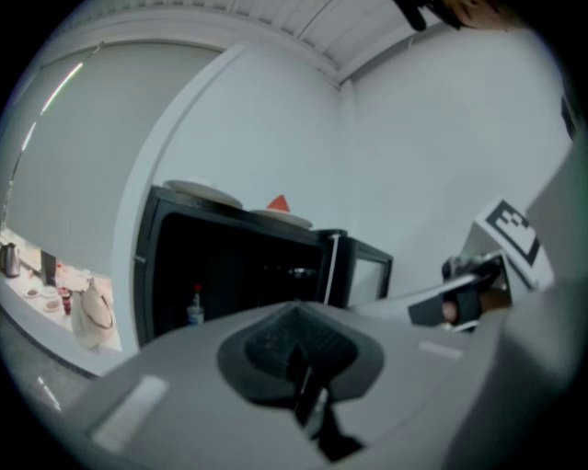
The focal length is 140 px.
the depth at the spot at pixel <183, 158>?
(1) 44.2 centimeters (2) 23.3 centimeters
(1)
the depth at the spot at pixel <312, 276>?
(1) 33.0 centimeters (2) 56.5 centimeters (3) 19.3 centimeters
(1)
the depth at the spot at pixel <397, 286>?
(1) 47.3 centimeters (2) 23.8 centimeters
(1)
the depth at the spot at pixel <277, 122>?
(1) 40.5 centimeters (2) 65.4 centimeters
(2)
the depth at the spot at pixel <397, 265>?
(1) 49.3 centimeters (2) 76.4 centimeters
(1)
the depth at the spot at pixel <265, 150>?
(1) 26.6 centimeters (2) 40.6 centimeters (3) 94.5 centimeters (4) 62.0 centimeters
(4)
